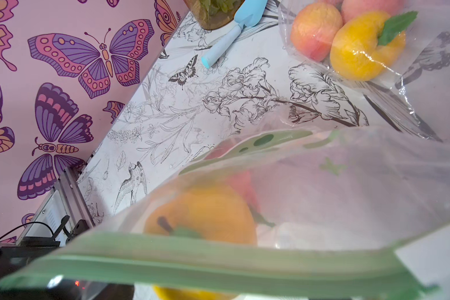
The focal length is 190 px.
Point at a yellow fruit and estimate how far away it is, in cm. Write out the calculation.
Pixel: (360, 59)
Opposite edges: (345, 24), (385, 67)
Size in pixels = √((385 − 345)² + (67 − 24)²) = 59 px
Real size ≈ 6.8 cm
Depth = focal length × real size ÷ size in pixels = 190 × 6.8 ÷ 59 = 21.9 cm
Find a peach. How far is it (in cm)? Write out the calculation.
Pixel: (317, 22)
Opposite edges: (294, 19), (333, 37)
Size in pixels = √((333 − 294)² + (37 − 19)²) = 43 px
Real size ≈ 6.1 cm
Depth = focal length × real size ÷ size in pixels = 190 × 6.1 ÷ 43 = 27.0 cm
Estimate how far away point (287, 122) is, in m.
0.31
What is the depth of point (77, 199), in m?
0.52
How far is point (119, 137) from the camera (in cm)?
52.1
